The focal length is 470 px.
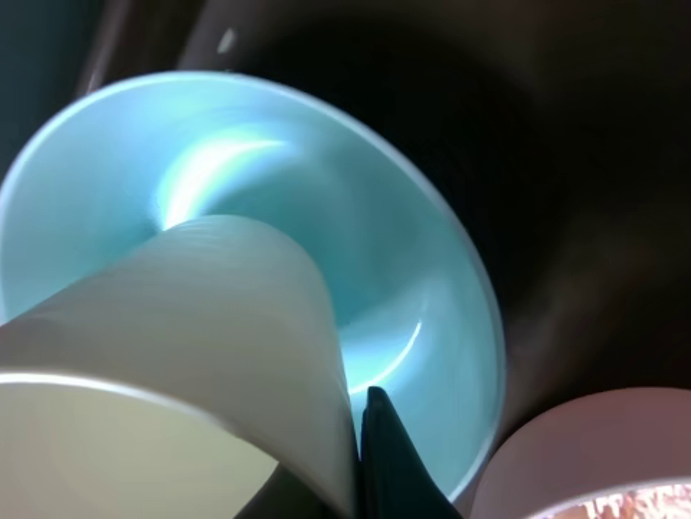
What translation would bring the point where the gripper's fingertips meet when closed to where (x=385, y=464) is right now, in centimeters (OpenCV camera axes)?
(0.6, -0.7, -3.2)

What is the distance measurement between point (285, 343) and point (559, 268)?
0.268ft

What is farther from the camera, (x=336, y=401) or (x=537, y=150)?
(x=537, y=150)

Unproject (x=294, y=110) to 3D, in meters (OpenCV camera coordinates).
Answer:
(-0.013, -0.037, 0.115)

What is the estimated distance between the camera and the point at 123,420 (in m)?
0.111

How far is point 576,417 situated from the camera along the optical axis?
0.132 meters

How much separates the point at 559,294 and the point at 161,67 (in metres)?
0.127

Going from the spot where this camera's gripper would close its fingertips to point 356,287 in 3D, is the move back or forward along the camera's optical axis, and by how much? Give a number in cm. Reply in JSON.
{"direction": "forward", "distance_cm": 4.4}

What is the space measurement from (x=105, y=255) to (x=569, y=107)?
0.406 feet

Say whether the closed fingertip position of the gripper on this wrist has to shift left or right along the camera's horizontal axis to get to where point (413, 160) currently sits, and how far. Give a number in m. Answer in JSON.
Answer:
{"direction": "right", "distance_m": 0.018}

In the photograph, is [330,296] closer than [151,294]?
No

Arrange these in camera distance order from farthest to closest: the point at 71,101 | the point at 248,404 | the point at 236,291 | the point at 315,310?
1. the point at 71,101
2. the point at 315,310
3. the point at 236,291
4. the point at 248,404

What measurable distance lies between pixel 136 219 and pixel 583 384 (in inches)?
5.38

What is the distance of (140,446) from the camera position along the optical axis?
11.0 centimetres

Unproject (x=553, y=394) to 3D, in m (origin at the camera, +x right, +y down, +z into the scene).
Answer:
(0.063, 0.041, 0.140)

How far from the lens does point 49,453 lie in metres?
0.097

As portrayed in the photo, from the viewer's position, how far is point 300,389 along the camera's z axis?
0.074 m

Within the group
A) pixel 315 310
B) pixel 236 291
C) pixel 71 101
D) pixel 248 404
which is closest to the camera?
pixel 248 404

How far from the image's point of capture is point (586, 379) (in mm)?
136

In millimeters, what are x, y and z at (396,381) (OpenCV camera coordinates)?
(16, 37, 143)

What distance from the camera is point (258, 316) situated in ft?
0.280

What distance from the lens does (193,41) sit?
0.124m

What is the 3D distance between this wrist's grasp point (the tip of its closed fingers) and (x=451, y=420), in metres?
0.038

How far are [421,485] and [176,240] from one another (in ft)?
0.258

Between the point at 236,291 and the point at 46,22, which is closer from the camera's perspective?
the point at 236,291

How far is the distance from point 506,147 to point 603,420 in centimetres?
7.9

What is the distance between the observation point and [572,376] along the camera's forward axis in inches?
5.38
